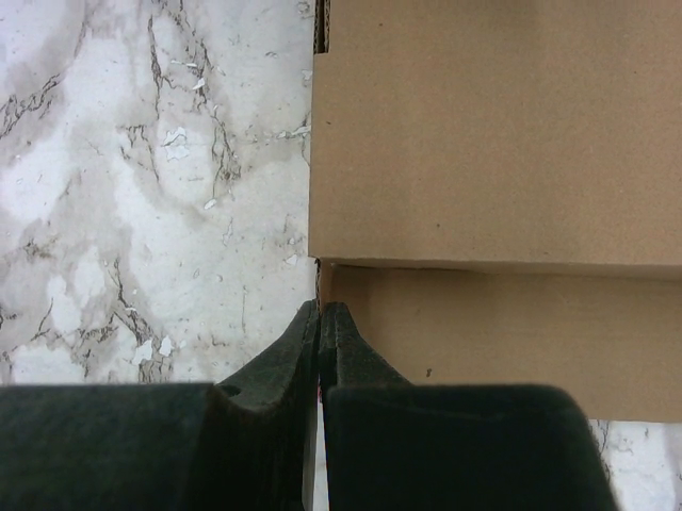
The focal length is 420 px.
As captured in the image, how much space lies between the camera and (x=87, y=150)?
191 mm

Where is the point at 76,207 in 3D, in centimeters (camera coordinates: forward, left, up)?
(19.1, 12.3, 2.3)

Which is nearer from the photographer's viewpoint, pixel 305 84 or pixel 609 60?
pixel 609 60

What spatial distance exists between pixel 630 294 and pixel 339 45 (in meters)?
0.139

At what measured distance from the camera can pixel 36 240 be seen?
19.2 cm

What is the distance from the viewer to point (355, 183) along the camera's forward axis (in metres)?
0.123

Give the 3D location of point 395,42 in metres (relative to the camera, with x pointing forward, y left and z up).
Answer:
(0.122, -0.015, 0.063)

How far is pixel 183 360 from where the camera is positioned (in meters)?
0.187

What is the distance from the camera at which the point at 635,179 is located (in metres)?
0.117

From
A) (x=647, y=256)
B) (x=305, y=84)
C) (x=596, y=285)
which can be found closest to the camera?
(x=647, y=256)

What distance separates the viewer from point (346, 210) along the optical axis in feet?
0.402

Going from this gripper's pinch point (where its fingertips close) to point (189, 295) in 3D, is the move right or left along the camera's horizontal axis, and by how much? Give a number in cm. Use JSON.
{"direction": "left", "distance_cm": 6.2}

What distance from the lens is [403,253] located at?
0.121m

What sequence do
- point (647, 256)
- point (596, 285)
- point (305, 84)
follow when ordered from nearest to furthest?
1. point (647, 256)
2. point (596, 285)
3. point (305, 84)

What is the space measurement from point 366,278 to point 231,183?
0.074 meters

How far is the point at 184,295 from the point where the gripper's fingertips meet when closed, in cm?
7.5

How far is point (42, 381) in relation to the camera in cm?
19.0

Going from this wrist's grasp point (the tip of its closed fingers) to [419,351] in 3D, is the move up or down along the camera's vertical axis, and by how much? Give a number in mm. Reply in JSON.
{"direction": "down", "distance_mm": 19}

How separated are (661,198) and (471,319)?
2.90 inches

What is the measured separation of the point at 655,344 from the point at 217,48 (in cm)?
22.0

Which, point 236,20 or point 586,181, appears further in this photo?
point 236,20

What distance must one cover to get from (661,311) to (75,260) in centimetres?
24.7

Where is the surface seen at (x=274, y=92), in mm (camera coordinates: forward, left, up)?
(187, 31, 74)

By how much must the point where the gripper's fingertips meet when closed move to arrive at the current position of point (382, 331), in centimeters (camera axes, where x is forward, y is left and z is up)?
(1.8, -2.2, -1.1)

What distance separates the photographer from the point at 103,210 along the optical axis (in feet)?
0.625

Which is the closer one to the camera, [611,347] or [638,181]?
[638,181]
